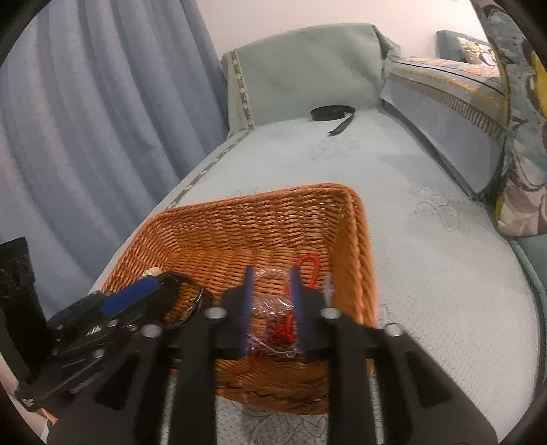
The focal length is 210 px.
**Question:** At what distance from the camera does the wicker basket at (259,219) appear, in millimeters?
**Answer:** ~238 mm

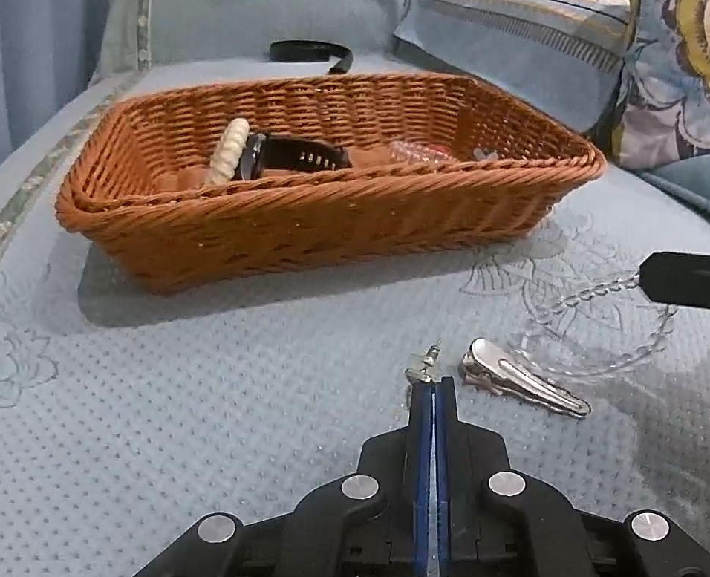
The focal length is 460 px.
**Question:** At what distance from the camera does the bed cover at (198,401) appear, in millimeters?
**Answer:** ~169 mm

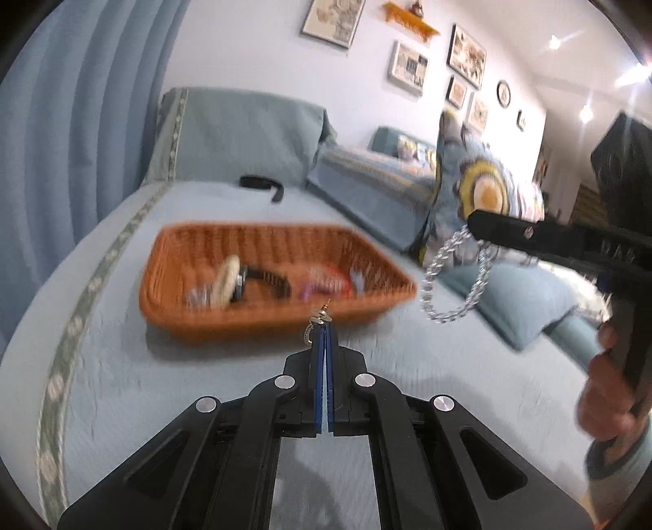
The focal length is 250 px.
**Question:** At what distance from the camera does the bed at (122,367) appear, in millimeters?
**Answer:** ~161 mm

